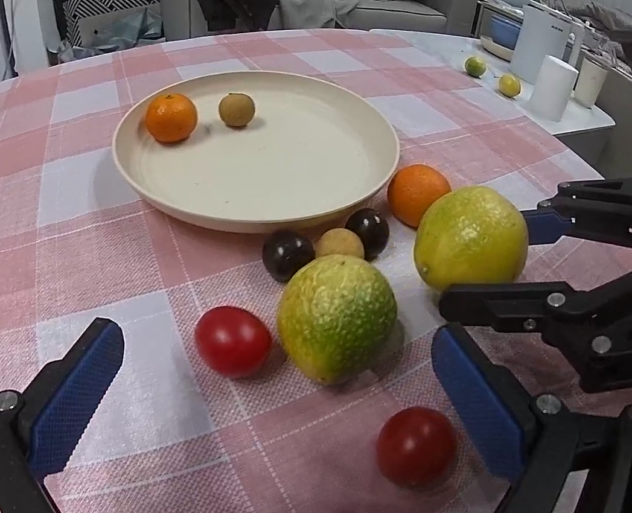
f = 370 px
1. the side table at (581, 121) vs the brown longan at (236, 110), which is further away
the side table
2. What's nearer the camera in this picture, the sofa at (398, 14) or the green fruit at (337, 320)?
the green fruit
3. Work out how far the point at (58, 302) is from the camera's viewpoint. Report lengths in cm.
15.5 cm
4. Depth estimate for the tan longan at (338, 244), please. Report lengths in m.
0.181 m
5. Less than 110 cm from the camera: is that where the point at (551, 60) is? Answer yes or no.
yes
